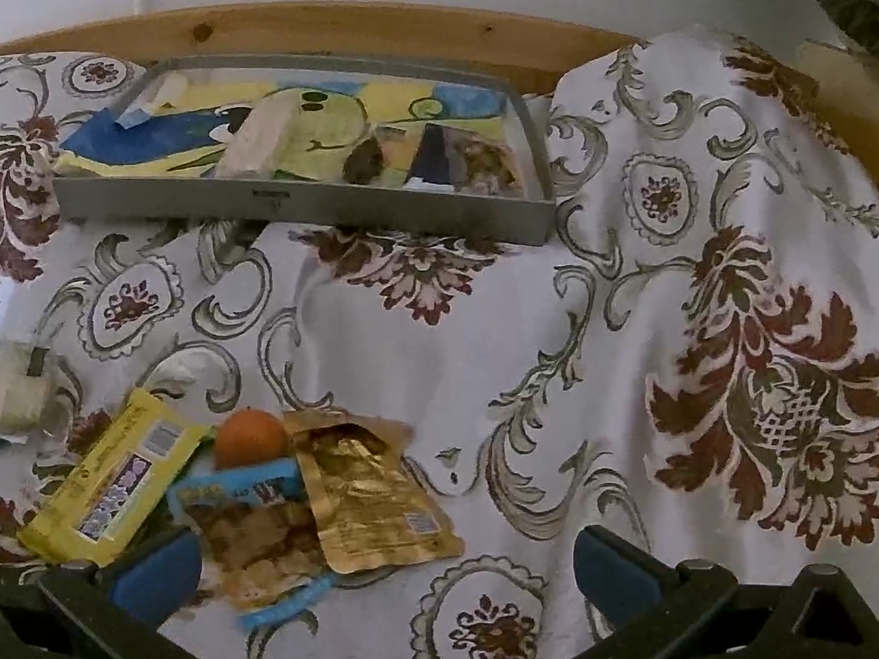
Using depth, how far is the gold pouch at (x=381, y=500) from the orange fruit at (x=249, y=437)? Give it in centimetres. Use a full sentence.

In the real scene, the gold pouch and the orange fruit are separated by 7.3 cm, point to point.

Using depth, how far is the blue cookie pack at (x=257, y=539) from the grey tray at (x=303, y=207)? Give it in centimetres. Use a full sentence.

In the real scene, the blue cookie pack at (x=257, y=539) and the grey tray are separated by 21.6 cm, point to point.

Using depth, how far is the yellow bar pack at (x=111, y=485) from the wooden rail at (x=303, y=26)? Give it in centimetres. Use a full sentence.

In the real scene, the yellow bar pack at (x=111, y=485) and the wooden rail are separated by 46.6 cm, point to point.

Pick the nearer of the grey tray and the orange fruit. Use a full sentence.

From the camera's viewpoint, the closer of the grey tray and the orange fruit is the orange fruit.

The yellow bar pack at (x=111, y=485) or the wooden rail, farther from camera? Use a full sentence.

Ranking the yellow bar pack at (x=111, y=485) and the wooden rail by depth, the farther comes out as the wooden rail.

